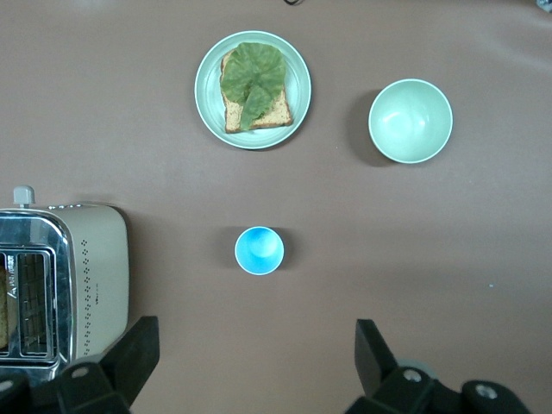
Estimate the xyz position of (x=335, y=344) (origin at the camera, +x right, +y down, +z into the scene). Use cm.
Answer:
(10.5, 24.7, 61.4)

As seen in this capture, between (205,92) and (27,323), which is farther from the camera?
(205,92)

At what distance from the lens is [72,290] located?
17.16 inches

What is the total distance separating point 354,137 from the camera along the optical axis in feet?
1.937

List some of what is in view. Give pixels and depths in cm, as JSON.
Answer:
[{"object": "toaster", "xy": [65, 284], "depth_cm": 43.3}, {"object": "blue cup", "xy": [259, 251], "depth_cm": 59.1}]

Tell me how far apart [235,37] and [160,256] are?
1.334ft

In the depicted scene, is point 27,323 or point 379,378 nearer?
point 379,378

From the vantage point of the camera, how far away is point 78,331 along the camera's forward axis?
44.8 cm

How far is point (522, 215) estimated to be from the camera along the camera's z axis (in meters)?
0.591

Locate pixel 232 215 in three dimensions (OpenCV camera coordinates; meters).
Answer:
(-0.084, 0.008, 0.605)

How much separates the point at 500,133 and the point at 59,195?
80.1cm

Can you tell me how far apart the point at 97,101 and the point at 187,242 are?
0.300 meters

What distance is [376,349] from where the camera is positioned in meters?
0.122

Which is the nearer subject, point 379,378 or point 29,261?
point 379,378

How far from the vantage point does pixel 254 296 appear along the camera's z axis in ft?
2.012

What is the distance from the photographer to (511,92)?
57.8 centimetres

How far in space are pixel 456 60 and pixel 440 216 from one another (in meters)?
0.272

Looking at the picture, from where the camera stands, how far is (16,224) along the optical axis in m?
0.428
